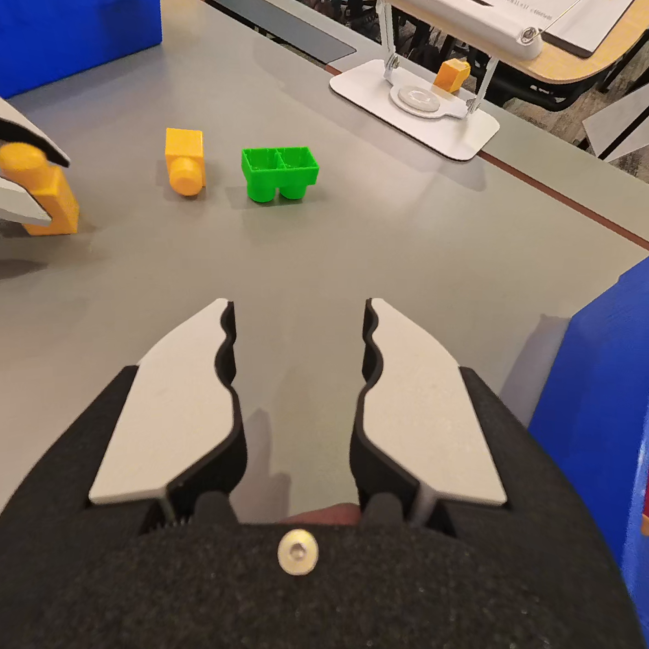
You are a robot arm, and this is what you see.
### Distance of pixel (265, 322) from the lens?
24.7 cm.

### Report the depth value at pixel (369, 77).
The camera is 49.9 cm from pixel (369, 77).

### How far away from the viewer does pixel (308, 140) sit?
Approximately 38.5 cm.

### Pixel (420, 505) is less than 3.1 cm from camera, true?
No.

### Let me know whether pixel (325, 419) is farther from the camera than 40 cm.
No.

